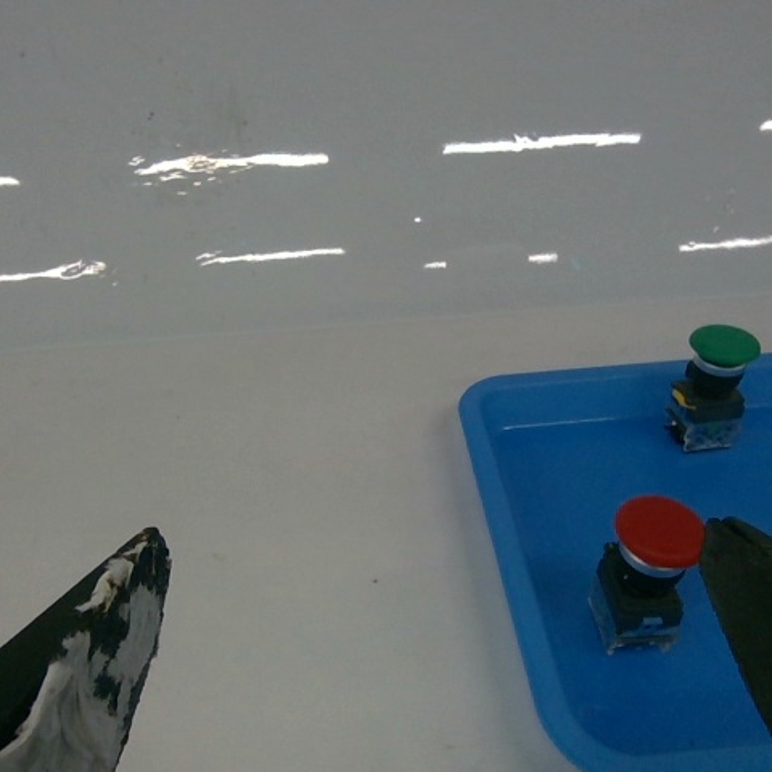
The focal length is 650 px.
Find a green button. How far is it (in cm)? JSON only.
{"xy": [719, 344], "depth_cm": 38.0}
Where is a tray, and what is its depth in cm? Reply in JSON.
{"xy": [566, 443], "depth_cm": 43.0}
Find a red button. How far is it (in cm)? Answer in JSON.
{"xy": [660, 529], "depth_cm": 27.4}
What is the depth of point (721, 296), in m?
0.589
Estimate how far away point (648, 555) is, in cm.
26.7
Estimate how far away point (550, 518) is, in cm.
38.0
